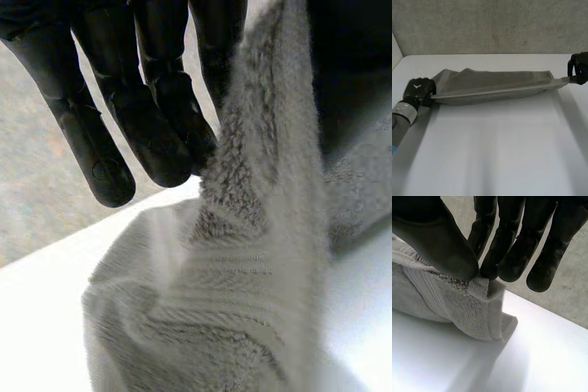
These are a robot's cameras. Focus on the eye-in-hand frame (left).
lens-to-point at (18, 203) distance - 0.551 m
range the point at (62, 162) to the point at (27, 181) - 0.065 m
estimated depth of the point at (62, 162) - 0.560 m
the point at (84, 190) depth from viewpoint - 0.577 m
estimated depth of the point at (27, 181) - 0.549 m
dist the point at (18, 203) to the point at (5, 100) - 0.170 m
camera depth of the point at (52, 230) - 0.572 m
